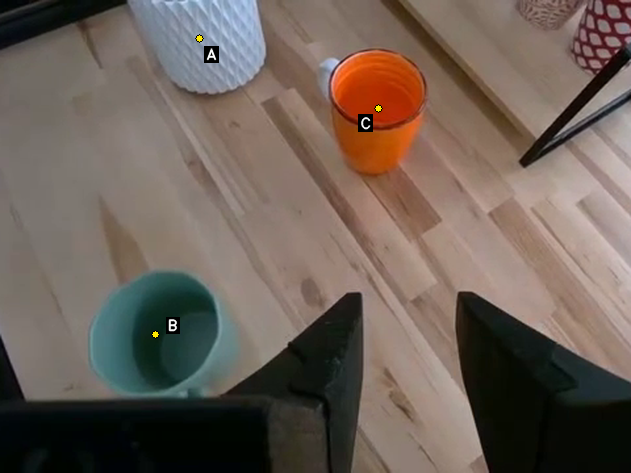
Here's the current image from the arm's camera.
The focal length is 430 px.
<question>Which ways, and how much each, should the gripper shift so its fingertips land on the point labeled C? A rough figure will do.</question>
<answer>9 mm to the left, 28 mm up, 349 mm forward</answer>
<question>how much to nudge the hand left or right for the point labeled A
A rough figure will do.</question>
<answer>182 mm to the left</answer>
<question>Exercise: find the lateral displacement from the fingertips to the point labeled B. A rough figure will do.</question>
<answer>199 mm to the left</answer>
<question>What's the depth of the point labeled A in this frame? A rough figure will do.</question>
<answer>about 409 mm</answer>
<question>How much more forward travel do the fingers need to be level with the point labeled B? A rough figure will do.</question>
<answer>about 215 mm</answer>
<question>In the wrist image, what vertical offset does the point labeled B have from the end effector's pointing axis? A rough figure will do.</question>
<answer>148 mm down</answer>
